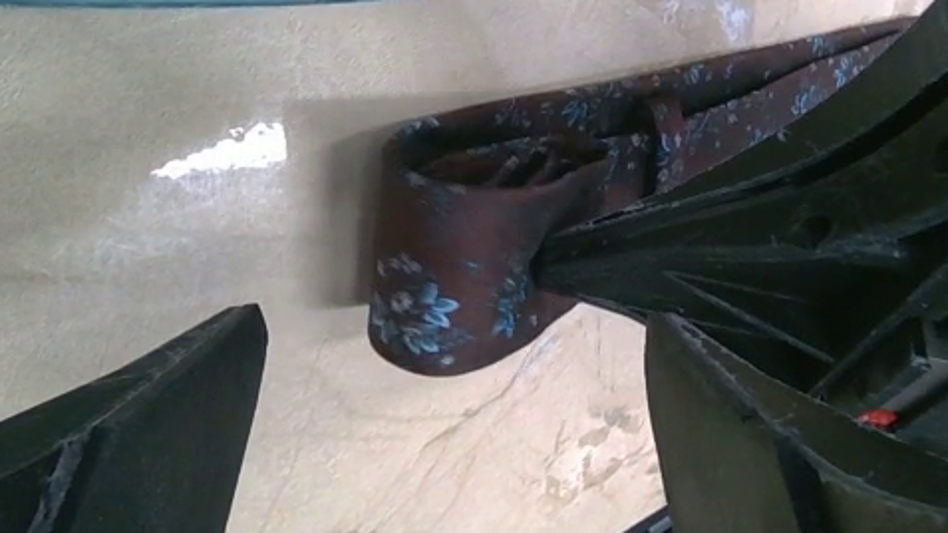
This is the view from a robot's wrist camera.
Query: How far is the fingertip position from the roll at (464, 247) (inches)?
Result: The roll at (464, 247) sits 1.7 in from the gripper's fingertips.
